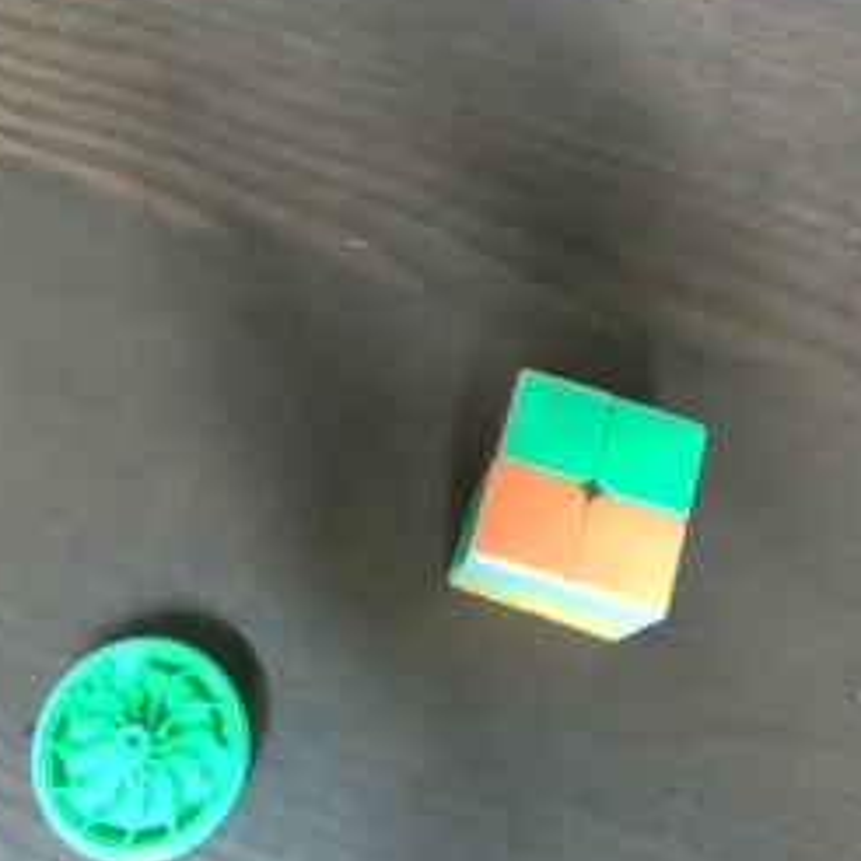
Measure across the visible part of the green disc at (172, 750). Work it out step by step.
Actual size ≈ 5.2 cm
Opposite edges: (33, 750), (250, 750)
Size in pixels = 250 - 33 = 217 px
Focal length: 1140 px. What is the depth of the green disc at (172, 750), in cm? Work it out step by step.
Distance from the camera = focal length * actual size / size in pixels = 1140 * 5.2 / 217 = 27.3 cm
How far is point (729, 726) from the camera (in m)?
0.305
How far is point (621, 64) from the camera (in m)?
0.383
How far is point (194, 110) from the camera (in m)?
0.366
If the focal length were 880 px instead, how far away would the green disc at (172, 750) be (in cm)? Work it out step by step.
Distance from the camera = focal length * actual size / size in pixels = 880 * 5.2 / 217 = 21.1 cm
